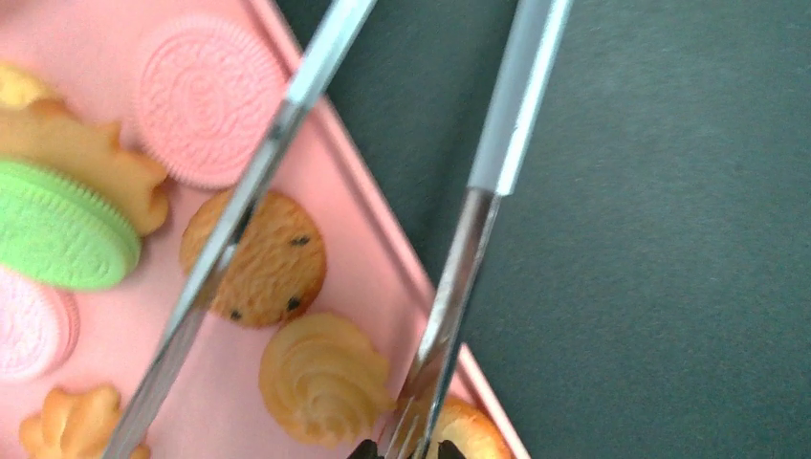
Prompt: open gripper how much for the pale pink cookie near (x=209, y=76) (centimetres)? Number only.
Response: 3.6

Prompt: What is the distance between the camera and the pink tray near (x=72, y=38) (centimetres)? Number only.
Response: 10.9

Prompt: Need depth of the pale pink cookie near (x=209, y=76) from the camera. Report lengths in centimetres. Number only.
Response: 10.5

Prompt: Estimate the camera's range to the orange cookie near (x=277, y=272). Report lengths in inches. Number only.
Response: 4.5

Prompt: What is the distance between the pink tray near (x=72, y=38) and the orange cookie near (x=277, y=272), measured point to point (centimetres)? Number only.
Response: 8.2

